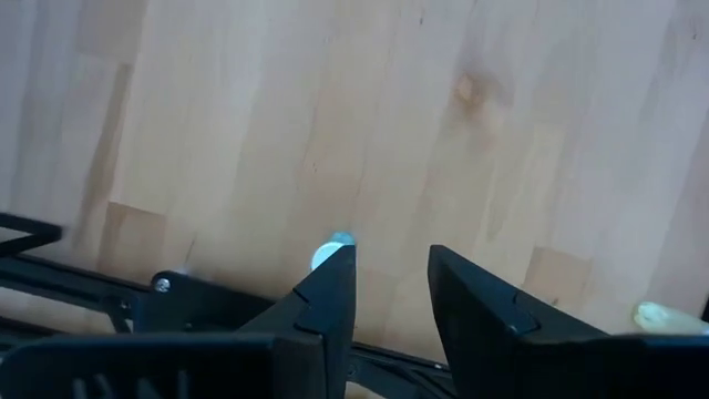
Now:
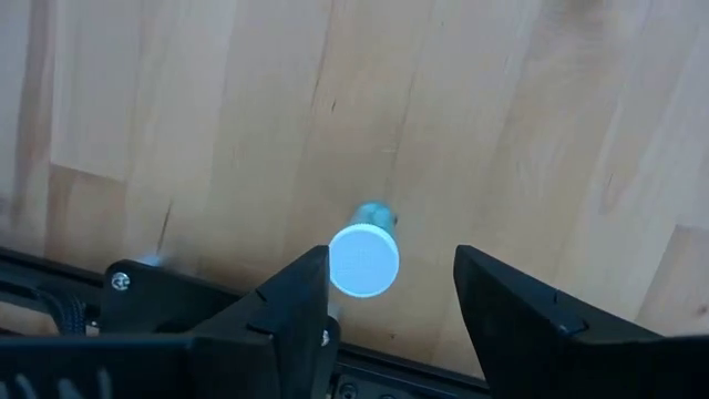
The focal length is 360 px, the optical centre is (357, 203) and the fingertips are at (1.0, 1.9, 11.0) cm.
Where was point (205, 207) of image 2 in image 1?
[222, 232]
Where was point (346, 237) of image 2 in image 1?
[324, 250]
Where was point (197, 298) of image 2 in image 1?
[218, 297]
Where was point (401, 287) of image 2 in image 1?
[359, 289]
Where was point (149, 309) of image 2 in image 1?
[181, 307]
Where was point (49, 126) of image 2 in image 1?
[112, 175]
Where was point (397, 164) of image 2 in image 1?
[357, 206]
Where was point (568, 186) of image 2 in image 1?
[467, 221]
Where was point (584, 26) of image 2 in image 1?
[471, 123]
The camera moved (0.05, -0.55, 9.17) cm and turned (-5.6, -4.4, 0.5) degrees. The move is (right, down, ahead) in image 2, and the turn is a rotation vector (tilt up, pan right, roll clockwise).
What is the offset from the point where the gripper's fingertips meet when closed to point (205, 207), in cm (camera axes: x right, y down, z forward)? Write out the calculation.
Same point in image 1: (222, 232)
Lens distortion: small
Without the rotation = (222, 232) rotated by (5.6, 4.4, -0.5) degrees = (253, 197)
Disparity in x = 253 − 205 = 48 px
Pixels from centre = 253 − 357 = -104 px
Depth = (focal length × move right − pixels from centre × move ahead) / disparity = (360 × 0.05 − (-104) × 9.17) / 48 = (18 − (-953.68)) / 48 = 971.68 / 48 = 20.2 cm
Right of the camera = (x − centre x) × depth / focal length = (205 − 357) × 20.2 / 360 = -8.5 cm
Down from the camera = (y − centre y) × depth / focal length = (207 − 203) × 20.2 / 360 = 0.2 cm
Offset = (right, down, depth) − fingertips = (-8.5, 0.2, 20.2) − (1.0, 1.9, 11.0) = (-9.5, -1.7, 9.2) cm
Between the fingers? no
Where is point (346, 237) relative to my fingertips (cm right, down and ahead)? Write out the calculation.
Same point in image 1: (324, 250)
Lens distortion: small, but the shift is too small to rely on once the turn is undone
Estimated depth ≈ 13.0 cm
Right of the camera = (x − centre x) × depth / focal length = (346 − 357) × 13.0 / 360 = -0.4 cm
Down from the camera = (y − centre y) × depth / focal length = (237 − 203) × 13.0 / 360 = 1.2 cm
Offset = (right, down, depth) − fingertips = (-0.4, 1.2, 13.0) − (1.0, 1.9, 11.0) = (-1.4, -0.7, 2.0) cm
Between the fingers? no
